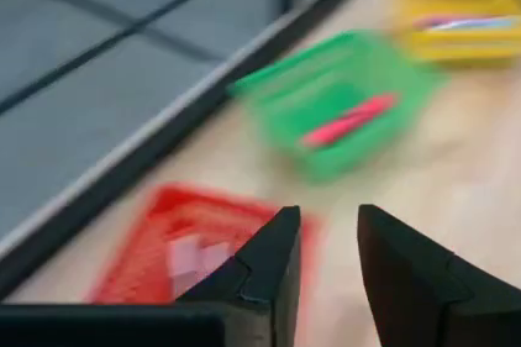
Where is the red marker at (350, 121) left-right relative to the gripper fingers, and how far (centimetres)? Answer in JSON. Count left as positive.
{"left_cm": -4}
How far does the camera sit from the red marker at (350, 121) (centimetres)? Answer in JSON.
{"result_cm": 37}
